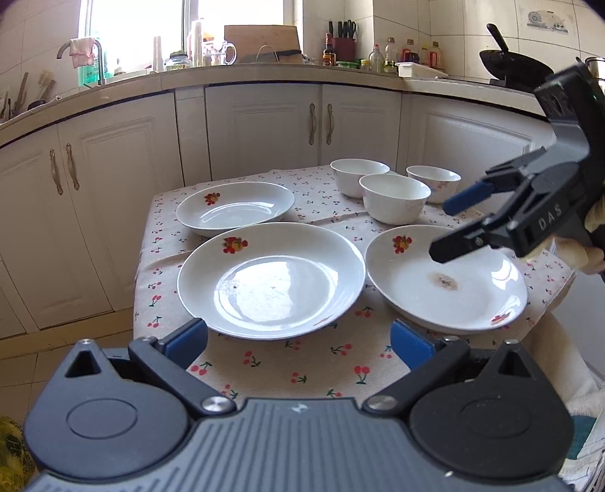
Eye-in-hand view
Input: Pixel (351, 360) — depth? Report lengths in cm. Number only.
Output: 21.0
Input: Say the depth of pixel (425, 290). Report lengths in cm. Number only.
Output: 27.3
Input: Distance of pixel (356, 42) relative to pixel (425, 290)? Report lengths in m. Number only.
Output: 1.425
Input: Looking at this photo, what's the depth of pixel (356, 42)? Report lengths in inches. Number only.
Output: 44.7
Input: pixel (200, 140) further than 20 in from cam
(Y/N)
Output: Y
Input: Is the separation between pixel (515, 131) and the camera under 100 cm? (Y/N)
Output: Y
